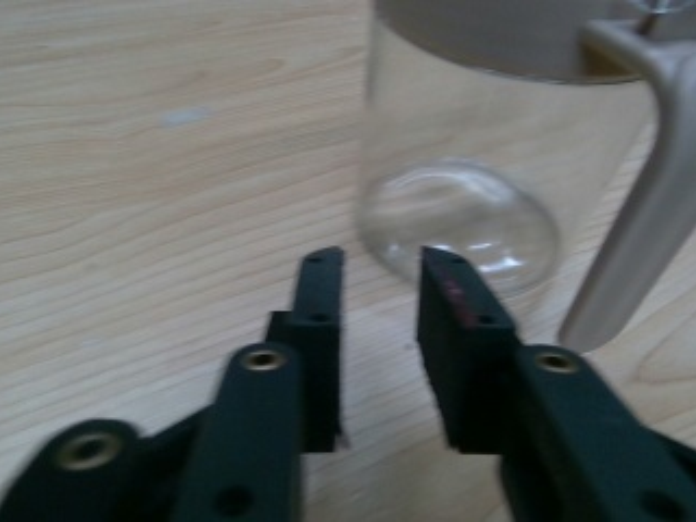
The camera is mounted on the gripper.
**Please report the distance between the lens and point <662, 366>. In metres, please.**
0.143 metres.

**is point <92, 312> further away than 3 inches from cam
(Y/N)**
Y.

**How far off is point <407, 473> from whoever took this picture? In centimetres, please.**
11.7 centimetres.

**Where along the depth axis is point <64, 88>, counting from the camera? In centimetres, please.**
22.8 centimetres.

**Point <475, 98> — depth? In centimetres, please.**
11.4 centimetres.

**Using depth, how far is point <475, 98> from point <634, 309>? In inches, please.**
2.5 inches.

